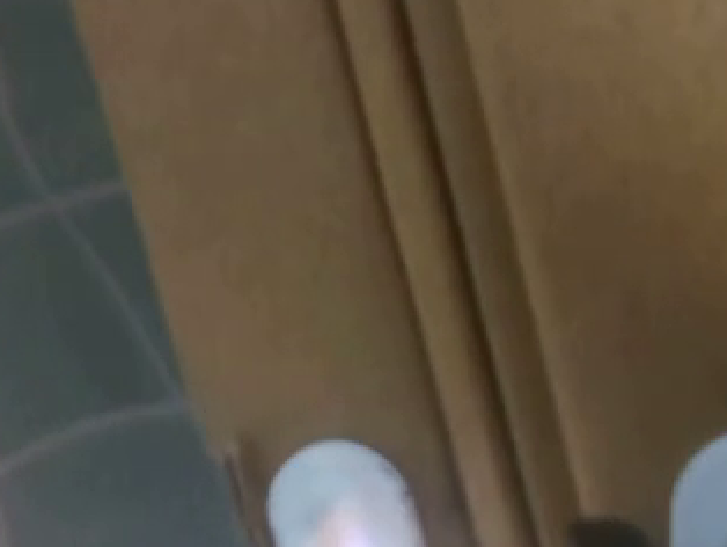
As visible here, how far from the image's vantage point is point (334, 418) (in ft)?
0.438

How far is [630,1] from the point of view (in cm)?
11.1

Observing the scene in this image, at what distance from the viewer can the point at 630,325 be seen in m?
0.116

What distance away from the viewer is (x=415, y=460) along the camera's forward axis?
13.3cm

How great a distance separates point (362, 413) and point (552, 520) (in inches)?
0.80

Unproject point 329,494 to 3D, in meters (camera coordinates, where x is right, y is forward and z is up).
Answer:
(-0.003, 0.135, -0.021)

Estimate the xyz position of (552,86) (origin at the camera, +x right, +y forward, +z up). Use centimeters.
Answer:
(1.5, 11.4, 1.5)

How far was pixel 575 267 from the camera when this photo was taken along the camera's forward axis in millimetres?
117

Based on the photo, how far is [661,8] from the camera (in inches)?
4.33

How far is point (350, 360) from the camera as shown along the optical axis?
13.2 centimetres

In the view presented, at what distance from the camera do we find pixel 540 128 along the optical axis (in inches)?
4.54

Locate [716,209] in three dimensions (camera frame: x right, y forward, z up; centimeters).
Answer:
(2.7, 11.2, 0.5)

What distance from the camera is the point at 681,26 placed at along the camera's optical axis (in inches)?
4.33
